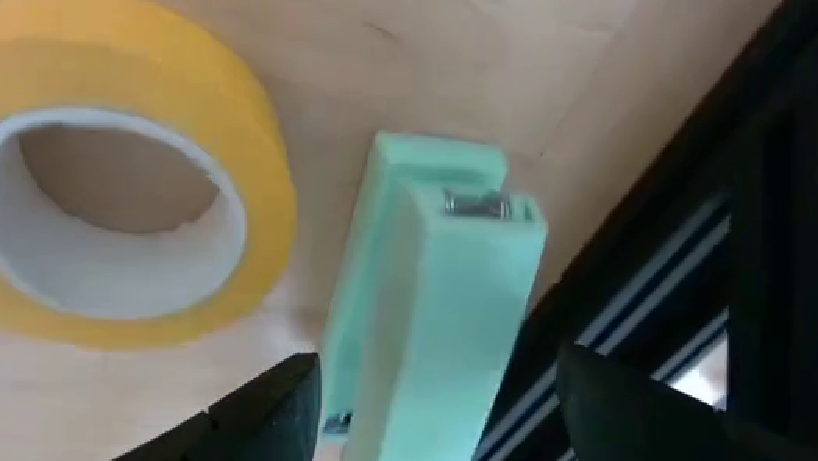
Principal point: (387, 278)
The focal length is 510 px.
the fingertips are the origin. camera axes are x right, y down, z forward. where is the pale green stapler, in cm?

-0.3, -0.8, -0.6

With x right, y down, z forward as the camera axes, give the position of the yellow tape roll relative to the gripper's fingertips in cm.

-7.2, -4.1, -0.6

